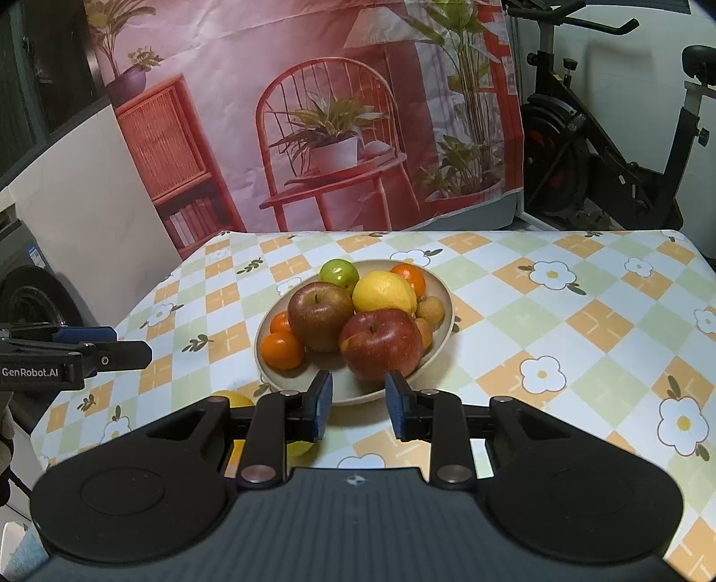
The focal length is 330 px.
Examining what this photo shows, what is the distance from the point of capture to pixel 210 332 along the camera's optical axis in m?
0.404

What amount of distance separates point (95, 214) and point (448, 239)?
1.244 meters

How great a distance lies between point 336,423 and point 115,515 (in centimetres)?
23.5

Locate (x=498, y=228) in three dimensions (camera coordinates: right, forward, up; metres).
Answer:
(0.593, 1.287, 0.277)

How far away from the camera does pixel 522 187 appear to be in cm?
117.8

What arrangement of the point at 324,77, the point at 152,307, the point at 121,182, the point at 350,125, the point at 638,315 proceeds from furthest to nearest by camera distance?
the point at 121,182, the point at 350,125, the point at 324,77, the point at 152,307, the point at 638,315

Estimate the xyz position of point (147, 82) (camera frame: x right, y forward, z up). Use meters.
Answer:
(-0.532, 0.594, 0.543)

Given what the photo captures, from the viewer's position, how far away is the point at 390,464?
8.60 inches

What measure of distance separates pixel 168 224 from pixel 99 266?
22.21 inches

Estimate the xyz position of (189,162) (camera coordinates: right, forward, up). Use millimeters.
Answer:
(-440, 752, 351)

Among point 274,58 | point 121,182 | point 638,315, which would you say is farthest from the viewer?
point 121,182

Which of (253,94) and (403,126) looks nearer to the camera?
(253,94)

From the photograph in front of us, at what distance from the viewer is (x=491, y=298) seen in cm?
32.8

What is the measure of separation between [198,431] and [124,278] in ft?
4.529

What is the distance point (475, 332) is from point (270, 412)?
25.4 centimetres

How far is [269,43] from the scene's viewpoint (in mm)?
663

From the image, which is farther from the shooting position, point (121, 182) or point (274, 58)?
point (121, 182)

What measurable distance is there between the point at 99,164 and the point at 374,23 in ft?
3.411

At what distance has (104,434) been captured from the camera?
0.961 ft

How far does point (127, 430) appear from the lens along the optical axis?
0.966ft

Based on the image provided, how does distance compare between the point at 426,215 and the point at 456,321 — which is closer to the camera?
the point at 456,321

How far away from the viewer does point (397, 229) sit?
108.8cm

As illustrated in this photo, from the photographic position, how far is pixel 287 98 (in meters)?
0.763
